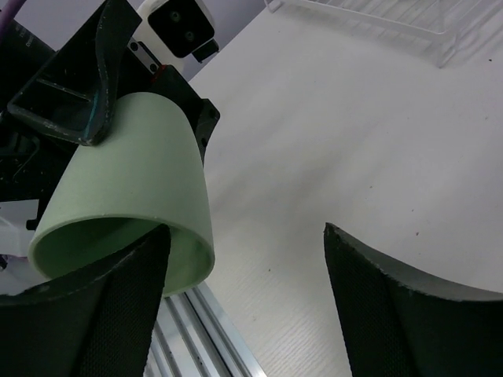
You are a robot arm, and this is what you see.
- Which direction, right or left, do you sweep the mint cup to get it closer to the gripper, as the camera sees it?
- right
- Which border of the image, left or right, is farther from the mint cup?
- right
